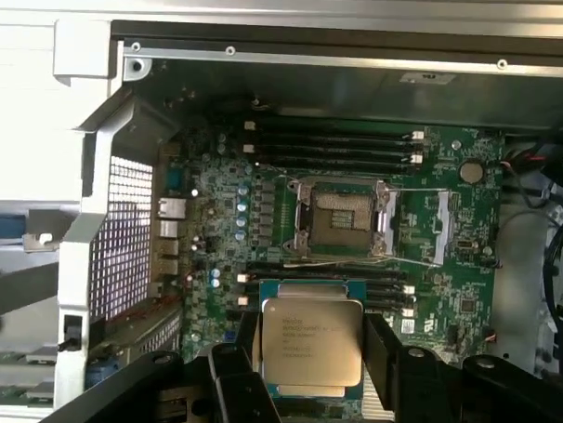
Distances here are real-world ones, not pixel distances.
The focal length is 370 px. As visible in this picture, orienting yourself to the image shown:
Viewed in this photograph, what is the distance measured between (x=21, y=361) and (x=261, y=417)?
395 millimetres

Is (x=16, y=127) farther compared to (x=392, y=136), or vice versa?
(x=16, y=127)

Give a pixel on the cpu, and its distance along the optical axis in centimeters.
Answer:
(311, 340), 13.5 centimeters

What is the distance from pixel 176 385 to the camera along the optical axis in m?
0.092

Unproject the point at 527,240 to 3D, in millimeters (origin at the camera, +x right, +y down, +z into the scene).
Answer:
(227, 27, 333)

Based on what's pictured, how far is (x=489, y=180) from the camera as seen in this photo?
1.101ft

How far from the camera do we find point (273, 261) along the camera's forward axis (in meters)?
0.342

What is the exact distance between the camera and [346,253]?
33.9 centimetres

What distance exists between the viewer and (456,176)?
0.337m

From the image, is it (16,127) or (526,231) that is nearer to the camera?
(526,231)

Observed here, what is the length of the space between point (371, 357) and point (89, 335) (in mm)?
156

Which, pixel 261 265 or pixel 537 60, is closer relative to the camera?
pixel 537 60

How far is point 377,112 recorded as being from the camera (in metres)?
0.319

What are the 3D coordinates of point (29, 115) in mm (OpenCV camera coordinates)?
(-258, -98, 373)

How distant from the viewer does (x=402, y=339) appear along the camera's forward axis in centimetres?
33.7

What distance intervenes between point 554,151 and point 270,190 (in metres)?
0.259

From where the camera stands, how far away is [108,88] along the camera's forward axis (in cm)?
19.7

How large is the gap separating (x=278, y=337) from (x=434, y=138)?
10.72 inches
